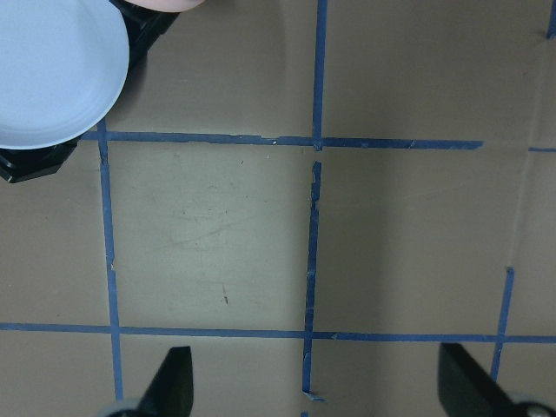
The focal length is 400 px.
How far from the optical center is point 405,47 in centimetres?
42.7

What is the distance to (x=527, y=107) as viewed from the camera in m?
0.439

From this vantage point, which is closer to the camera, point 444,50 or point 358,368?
point 444,50

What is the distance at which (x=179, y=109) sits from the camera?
0.443m

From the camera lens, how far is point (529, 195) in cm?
46.1

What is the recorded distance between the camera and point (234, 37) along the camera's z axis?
0.426 metres

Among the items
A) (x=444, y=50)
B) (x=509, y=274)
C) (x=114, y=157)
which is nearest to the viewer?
(x=444, y=50)

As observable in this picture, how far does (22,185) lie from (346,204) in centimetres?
37.3

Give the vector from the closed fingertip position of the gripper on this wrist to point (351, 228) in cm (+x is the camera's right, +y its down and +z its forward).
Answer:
(7.1, -3.5, 31.3)

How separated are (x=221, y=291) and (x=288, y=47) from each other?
29.0 centimetres

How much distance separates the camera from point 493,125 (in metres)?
0.443

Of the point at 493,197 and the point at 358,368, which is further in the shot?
the point at 358,368

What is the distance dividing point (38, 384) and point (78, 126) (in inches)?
13.69

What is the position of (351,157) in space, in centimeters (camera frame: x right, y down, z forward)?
(8.0, -5.9, 45.4)

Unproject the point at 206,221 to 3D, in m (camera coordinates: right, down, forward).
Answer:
(-0.086, 0.013, 0.470)

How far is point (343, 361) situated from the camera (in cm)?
51.2

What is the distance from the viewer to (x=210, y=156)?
45.4 centimetres

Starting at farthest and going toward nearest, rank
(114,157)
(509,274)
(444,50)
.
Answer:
(509,274) > (114,157) > (444,50)

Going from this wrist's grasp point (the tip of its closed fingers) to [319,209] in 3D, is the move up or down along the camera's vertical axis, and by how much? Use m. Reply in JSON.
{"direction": "up", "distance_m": 0.058}

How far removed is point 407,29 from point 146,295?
1.390 feet

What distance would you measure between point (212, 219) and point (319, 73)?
0.664ft

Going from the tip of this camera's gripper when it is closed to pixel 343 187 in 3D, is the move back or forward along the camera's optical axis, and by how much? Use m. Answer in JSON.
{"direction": "forward", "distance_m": 0.301}

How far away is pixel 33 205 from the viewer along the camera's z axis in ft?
1.528

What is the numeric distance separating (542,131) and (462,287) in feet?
0.650

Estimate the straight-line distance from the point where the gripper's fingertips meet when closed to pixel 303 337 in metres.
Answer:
0.359

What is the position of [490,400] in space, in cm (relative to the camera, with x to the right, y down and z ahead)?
(5.7, 5.2, 11.0)

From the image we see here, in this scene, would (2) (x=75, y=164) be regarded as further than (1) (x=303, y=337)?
No
